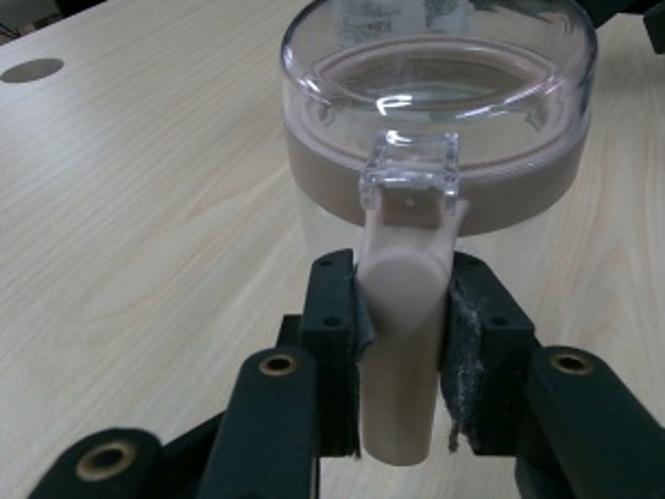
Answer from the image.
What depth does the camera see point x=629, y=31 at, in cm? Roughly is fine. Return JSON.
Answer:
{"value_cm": 37}
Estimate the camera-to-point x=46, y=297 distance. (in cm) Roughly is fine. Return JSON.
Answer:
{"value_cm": 21}
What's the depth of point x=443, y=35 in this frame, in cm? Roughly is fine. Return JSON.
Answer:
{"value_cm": 13}
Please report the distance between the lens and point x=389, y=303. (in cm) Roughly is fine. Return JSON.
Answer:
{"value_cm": 8}
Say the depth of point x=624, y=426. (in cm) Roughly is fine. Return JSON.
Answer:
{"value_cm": 6}
